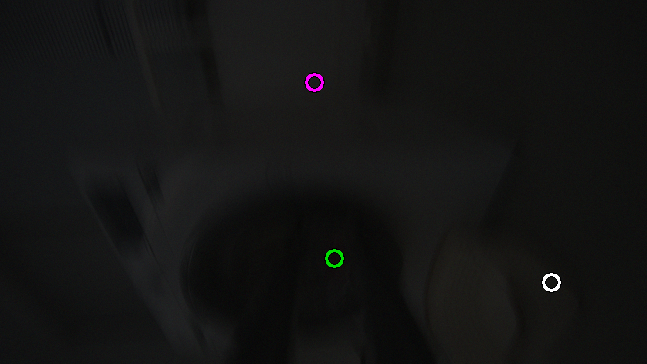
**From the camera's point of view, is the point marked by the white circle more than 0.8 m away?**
no

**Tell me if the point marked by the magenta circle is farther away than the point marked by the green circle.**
yes

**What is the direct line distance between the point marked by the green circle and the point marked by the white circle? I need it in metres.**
0.416

